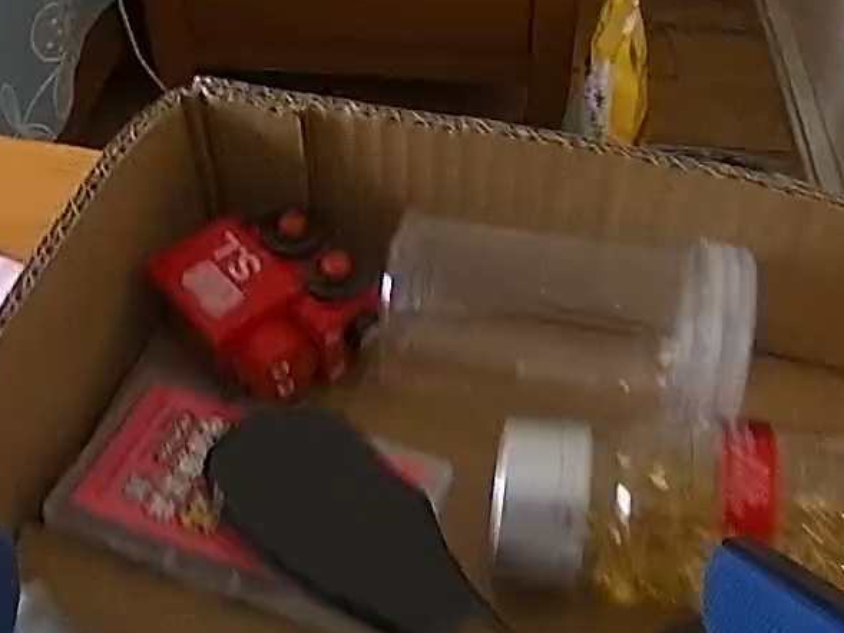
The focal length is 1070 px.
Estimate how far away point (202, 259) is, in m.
0.29
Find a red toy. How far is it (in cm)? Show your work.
Location: (285, 312)
Opposite edges: (215, 221), (339, 376)
Apparent size = √((339 - 215)² + (376 - 221)²) = 198 px
Physical size ≈ 5.5 cm
Depth = focal length · physical size / apparent size = 1070 · 5.5 / 198 = 29.7 cm
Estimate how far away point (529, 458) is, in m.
0.23
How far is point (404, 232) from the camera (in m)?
0.26
